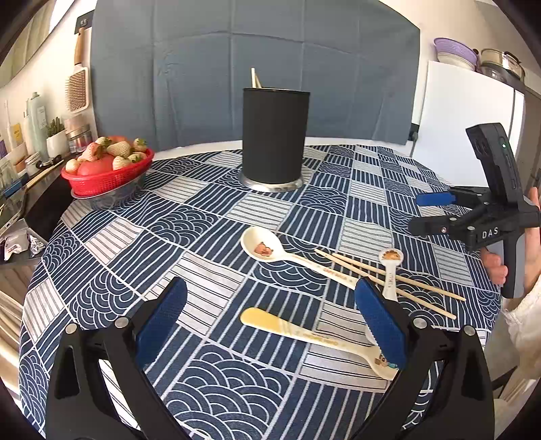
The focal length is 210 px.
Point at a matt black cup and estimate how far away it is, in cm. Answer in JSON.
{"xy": [275, 115], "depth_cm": 26.8}
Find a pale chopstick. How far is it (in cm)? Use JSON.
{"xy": [333, 259], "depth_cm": 22.0}
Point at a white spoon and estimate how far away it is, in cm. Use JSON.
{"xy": [254, 236], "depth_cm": 22.6}
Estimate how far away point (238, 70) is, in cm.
43.1
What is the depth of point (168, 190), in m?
0.324
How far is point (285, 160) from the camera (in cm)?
31.5
